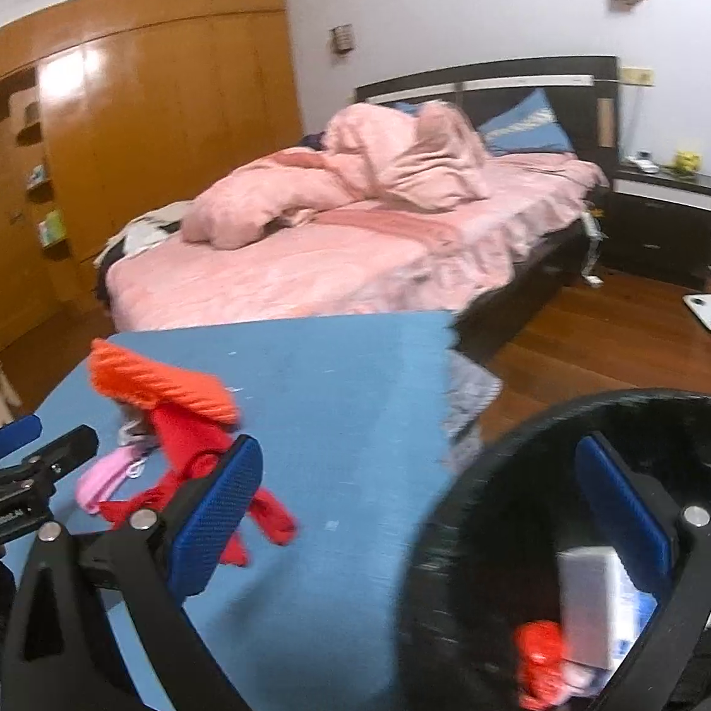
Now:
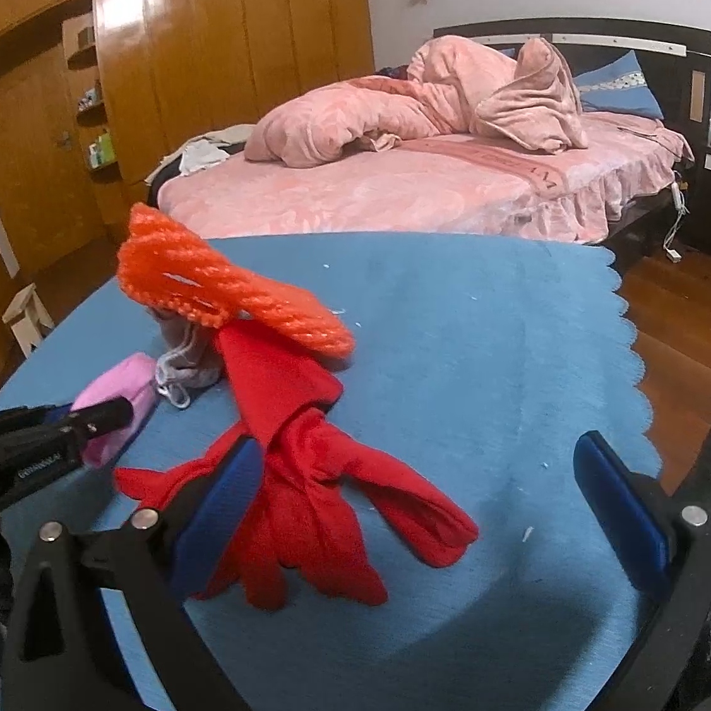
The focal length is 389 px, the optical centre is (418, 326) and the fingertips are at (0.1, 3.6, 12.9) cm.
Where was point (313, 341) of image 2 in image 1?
[211, 414]
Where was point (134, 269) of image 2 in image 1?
[99, 377]
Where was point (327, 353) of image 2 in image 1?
[221, 420]
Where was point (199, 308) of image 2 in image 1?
[140, 398]
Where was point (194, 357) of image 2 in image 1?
[143, 427]
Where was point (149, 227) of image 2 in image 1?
[106, 354]
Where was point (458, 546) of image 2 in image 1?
[289, 531]
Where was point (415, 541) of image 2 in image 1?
[267, 531]
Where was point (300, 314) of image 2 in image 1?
[201, 397]
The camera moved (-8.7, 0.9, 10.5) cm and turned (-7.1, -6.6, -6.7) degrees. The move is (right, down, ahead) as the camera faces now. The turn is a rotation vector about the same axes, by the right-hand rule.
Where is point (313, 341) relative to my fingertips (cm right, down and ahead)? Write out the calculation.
Same point in image 1: (211, 414)
Lens distortion: too large to triangulate
Depth by eye ≈ 21.0 cm
Right of the camera ≈ -5.8 cm
Down from the camera ≈ 0.9 cm
From the fingertips = (right, down, depth) − fingertips = (-5.8, 0.9, 21.0) − (0.1, 3.6, 12.9) = (-5.9, -2.7, 8.1) cm
Between the fingers? no
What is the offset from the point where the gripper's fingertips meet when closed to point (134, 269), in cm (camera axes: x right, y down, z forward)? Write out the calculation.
Same point in image 1: (99, 377)
Lens distortion: too large to triangulate
Depth by eye ≈ 14.7 cm
Right of the camera ≈ -13.5 cm
Down from the camera ≈ -2.7 cm
From the fingertips = (right, down, depth) − fingertips = (-13.5, -2.7, 14.7) − (0.1, 3.6, 12.9) = (-13.6, -6.3, 1.8) cm
Between the fingers? no
